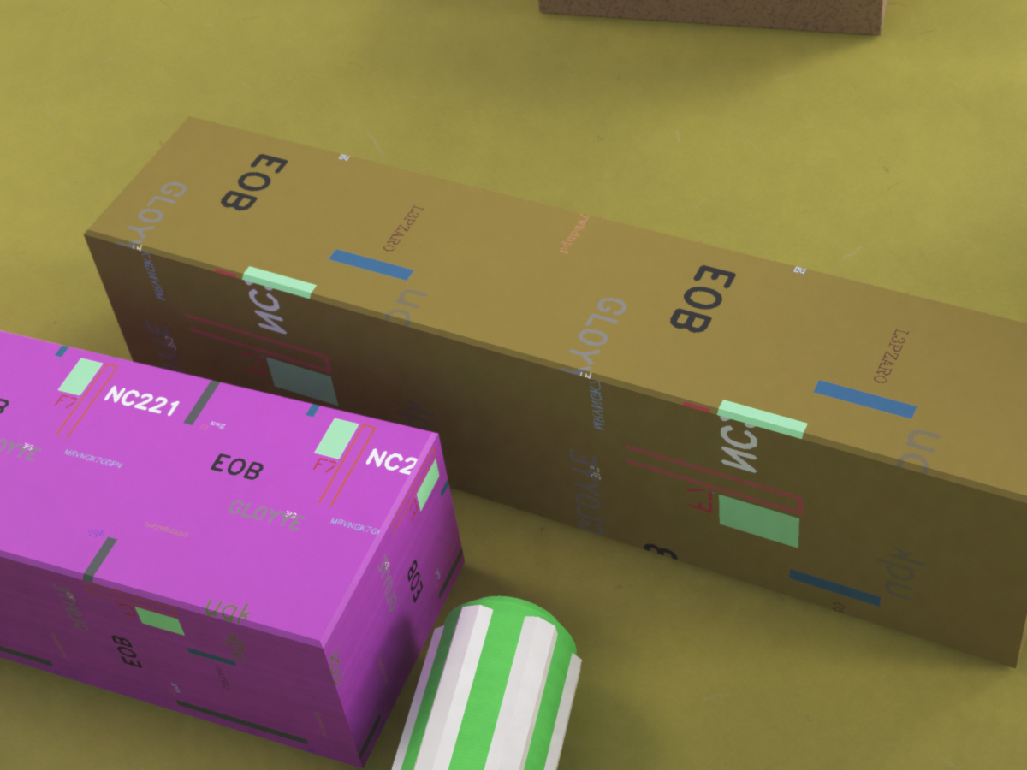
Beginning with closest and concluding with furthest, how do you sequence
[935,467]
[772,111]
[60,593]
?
1. [935,467]
2. [60,593]
3. [772,111]

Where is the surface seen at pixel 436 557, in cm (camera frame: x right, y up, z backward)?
(-1.4, -3.2, -31.7)

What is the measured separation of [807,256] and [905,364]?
0.299 ft

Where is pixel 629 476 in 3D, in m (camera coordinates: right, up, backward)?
(0.021, -0.017, -0.315)

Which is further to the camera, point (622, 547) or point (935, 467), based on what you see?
point (622, 547)

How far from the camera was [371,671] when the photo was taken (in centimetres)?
29.9

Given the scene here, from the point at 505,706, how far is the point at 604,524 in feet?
0.188

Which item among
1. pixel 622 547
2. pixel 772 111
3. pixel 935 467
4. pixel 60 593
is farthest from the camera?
pixel 772 111

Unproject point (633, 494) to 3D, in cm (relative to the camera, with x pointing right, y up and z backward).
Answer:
(2.2, -2.0, -31.9)

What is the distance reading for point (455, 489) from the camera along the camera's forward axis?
346 millimetres

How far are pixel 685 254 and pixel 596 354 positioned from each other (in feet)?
0.096

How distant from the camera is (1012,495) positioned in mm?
273

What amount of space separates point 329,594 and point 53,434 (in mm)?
67

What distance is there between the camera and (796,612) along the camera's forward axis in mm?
318

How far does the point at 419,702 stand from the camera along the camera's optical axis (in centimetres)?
29.3

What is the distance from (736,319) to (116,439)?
0.372ft

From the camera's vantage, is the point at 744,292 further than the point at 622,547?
No

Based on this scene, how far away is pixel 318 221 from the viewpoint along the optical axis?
0.334 meters

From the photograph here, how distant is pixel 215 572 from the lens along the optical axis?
0.288 m

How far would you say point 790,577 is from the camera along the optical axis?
315 millimetres

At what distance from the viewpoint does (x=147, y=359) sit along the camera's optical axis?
364mm

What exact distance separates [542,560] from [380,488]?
4.8 cm
